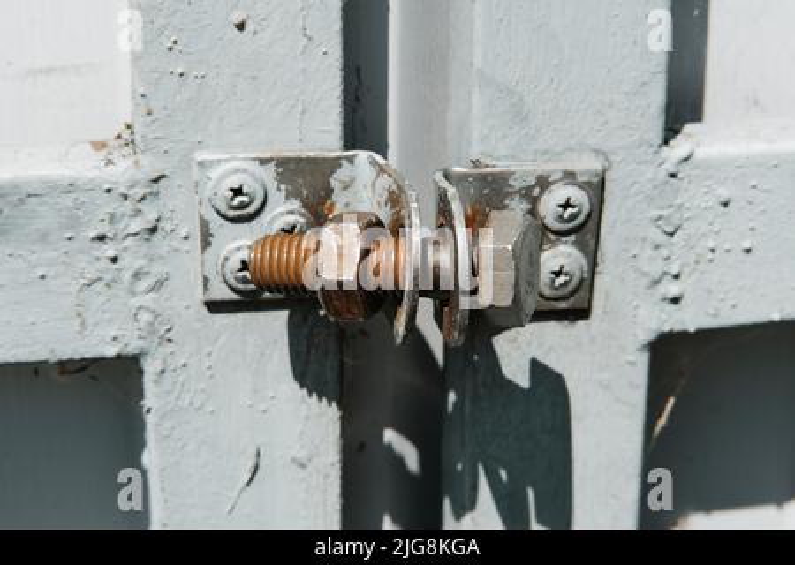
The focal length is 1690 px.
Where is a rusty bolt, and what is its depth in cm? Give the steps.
Location: (327, 265)
Endpoints: (249, 262), (400, 267)
Size in pixels = sqrt((400 - 249)**2 + (267 - 262)**2) = 151 px
Physical size ~ 4.1 cm
Depth = focal length * physical size / size in pixels = 1690 * 4.1 / 151 = 45.9 cm
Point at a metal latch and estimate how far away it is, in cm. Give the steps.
Location: (387, 244)
Endpoints: (200, 223), (596, 248)
Size in pixels = sqrt((596 - 200)**2 + (248 - 223)**2) = 397 px
Physical size ~ 11.2 cm
Depth = focal length * physical size / size in pixels = 1690 * 11.2 / 397 = 47.7 cm
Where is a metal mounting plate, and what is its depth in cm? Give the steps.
Location: (297, 210)
Endpoints: (200, 214), (416, 205)
Size in pixels = sqrt((416 - 200)**2 + (214 - 205)**2) = 216 px
Physical size ~ 6.2 cm
Depth = focal length * physical size / size in pixels = 1690 * 6.2 / 216 = 48.5 cm
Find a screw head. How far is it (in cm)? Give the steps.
Location: (237, 191)
Endpoints: (230, 219), (246, 163)
Size in pixels = sqrt((246 - 230)**2 + (219 - 163)**2) = 58 px
Physical size ~ 1.7 cm
Depth = focal length * physical size / size in pixels = 1690 * 1.7 / 58 = 49.5 cm
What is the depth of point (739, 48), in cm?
52.5
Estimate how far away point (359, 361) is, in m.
0.53
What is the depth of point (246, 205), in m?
0.49
